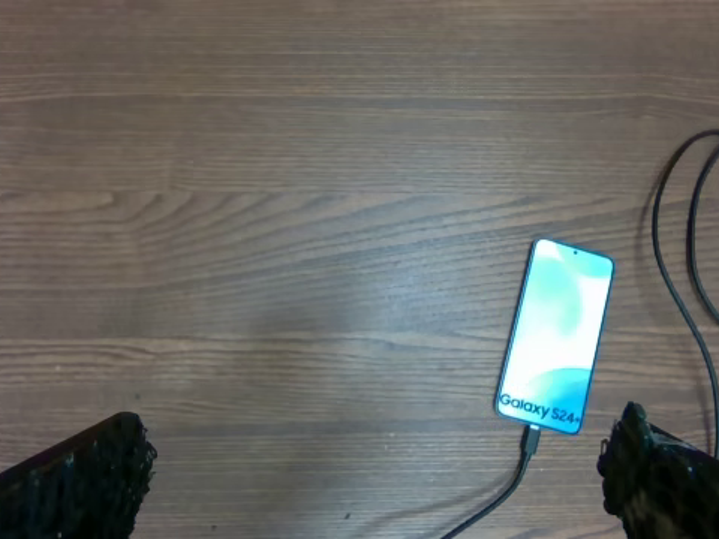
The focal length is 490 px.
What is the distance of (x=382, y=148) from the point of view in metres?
0.436

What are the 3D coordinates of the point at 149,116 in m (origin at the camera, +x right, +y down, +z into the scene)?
(-0.183, -0.134, 0.435)

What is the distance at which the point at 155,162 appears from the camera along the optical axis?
1.405 feet

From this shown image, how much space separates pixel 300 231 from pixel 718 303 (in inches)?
15.12

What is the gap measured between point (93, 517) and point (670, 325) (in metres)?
0.467

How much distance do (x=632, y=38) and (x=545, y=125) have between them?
0.134 m

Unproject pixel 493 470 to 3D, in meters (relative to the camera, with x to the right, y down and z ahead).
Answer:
(0.112, 0.168, 0.398)

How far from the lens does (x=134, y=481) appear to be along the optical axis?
9.4 cm

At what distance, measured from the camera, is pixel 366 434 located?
39.9 centimetres

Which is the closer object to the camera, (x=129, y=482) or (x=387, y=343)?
(x=129, y=482)

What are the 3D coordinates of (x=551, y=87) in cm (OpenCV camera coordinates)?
(18.3, -17.3, 45.1)

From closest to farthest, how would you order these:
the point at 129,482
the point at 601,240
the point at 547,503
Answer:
the point at 129,482, the point at 547,503, the point at 601,240

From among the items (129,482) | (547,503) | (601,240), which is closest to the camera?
(129,482)

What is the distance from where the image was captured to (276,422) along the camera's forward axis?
399mm

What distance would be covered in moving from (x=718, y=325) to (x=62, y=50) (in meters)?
0.638

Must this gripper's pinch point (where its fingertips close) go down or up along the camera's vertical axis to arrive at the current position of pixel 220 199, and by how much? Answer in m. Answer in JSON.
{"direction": "up", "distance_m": 0.094}

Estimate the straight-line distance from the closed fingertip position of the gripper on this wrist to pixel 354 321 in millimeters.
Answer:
318

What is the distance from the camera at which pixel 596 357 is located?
41.1cm

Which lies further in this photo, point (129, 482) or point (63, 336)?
point (63, 336)

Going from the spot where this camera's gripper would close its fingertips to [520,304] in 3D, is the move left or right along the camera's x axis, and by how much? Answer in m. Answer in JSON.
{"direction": "right", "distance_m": 0.135}

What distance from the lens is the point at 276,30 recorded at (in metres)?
0.451

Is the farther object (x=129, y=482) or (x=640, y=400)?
(x=640, y=400)

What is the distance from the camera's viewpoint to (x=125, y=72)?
44.0 centimetres

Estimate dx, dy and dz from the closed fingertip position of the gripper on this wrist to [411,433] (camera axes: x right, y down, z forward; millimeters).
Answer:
(39, 102, 306)

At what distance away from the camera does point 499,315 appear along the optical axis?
1.368 feet

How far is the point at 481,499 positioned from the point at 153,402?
0.278 metres

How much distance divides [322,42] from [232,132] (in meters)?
0.119
